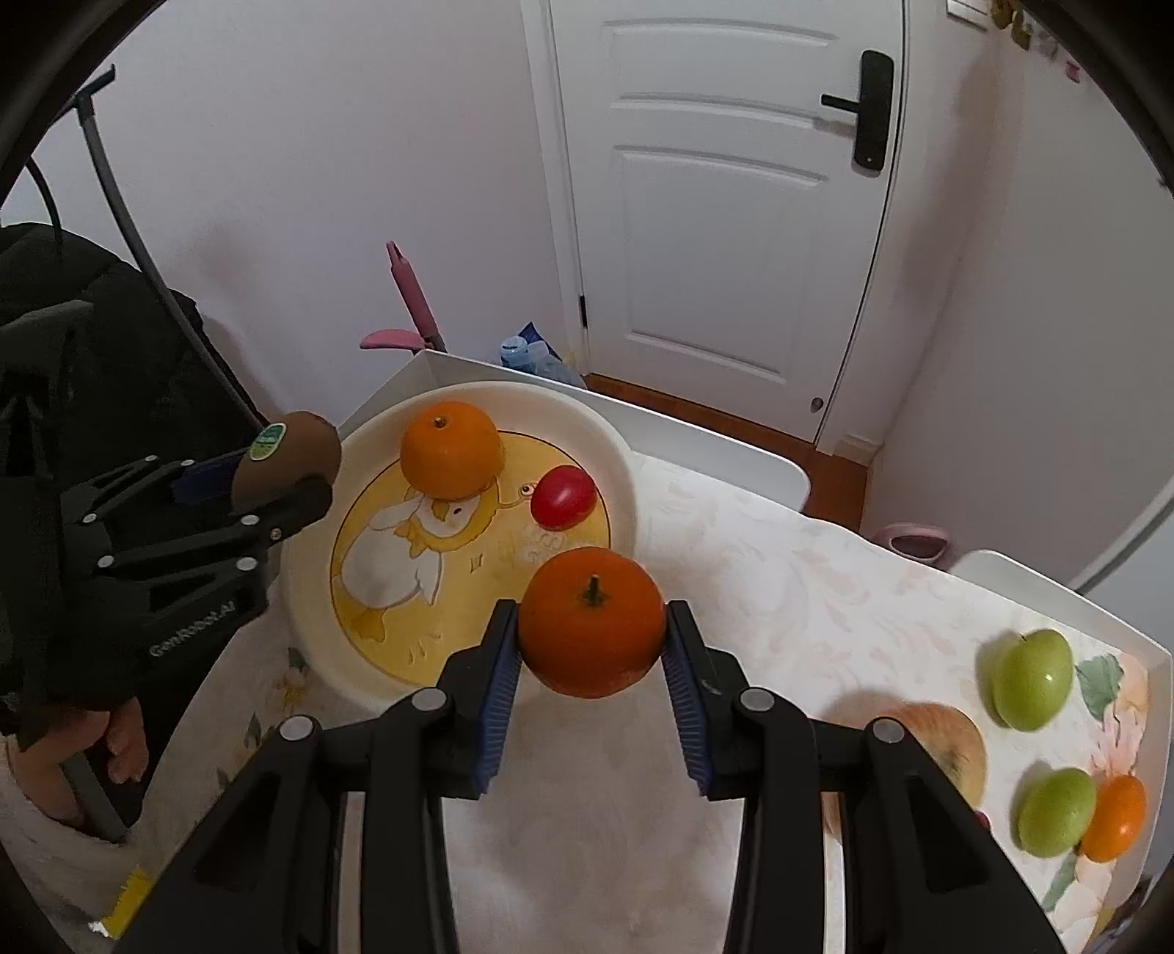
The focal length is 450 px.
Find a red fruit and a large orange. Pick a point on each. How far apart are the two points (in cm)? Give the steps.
Red fruit: pixel (564, 498), depth ≈ 22.1 cm
Large orange: pixel (593, 610), depth ≈ 10.2 cm
Offset across the image ≈ 2.9 cm
Depth offset = 22.1 - 10.2 = 11.9 cm
Straight-line distance = √(offset across the image² + depth offset²) = √(2.9² + 11.9²) = 12.2 cm
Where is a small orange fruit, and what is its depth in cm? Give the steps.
Position in the image: (450, 448)
Edges: (452, 401), (452, 500)
Apparent size = 500 - 401 = 99 px
Real size ≈ 5.4 cm
Depth = focal length × real size / apparent size = 450 × 5.4 / 99 = 24.5 cm
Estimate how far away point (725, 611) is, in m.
0.21
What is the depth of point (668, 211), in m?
0.90
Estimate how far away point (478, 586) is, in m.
0.22
